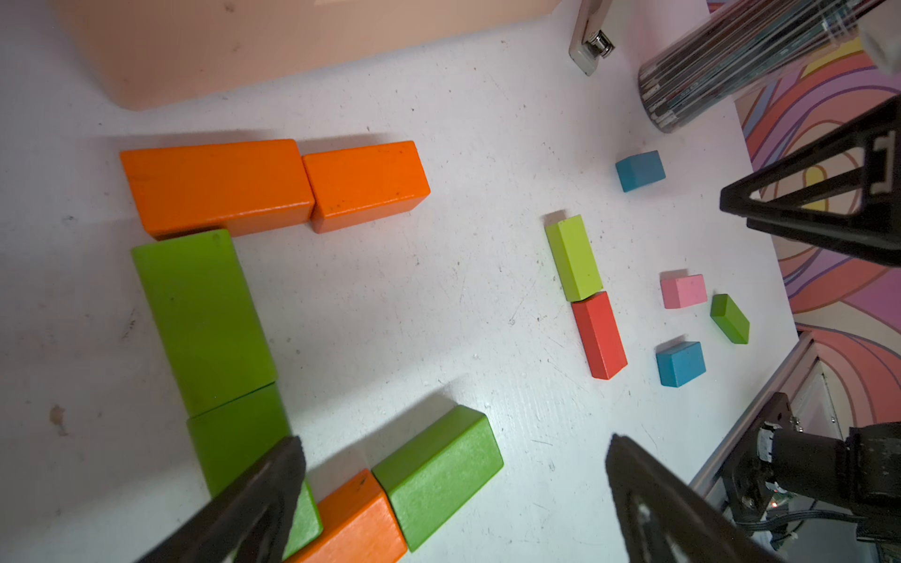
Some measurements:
1. Checking alignment with the blocks seen at [215, 186]: does the arm go left or right?
Left
2. How much does the wrist need to advance for the fingertips to be even with the blocks seen at [215, 186]?
6.1 cm
